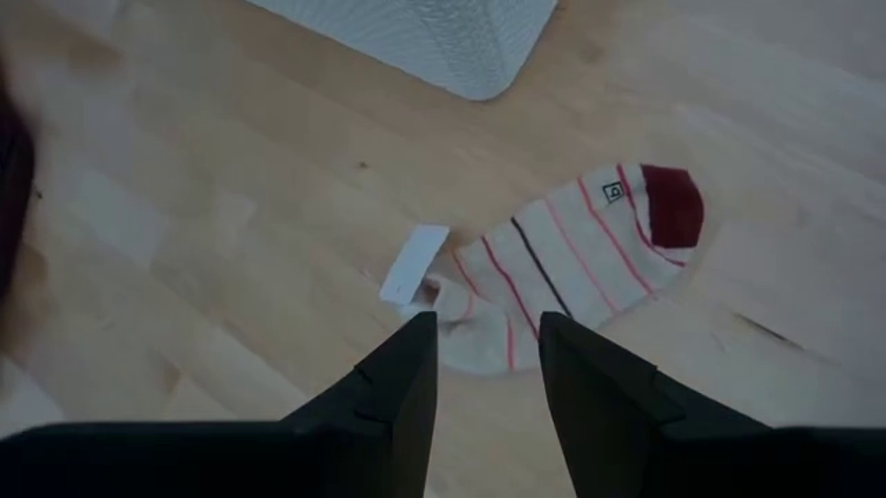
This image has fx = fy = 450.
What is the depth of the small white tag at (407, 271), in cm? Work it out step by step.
Physical span ~ 5.1 cm
Edge pixels: (391, 301), (433, 225)
Span in pixels = sqrt((433 - 391)**2 + (301 - 225)**2) = 87 px
Distance = focal length * physical span / span in pixels = 450 * 5.1 / 87 = 26.4 cm
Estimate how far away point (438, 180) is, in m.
0.277
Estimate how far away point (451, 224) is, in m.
0.272
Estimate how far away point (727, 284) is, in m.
0.230
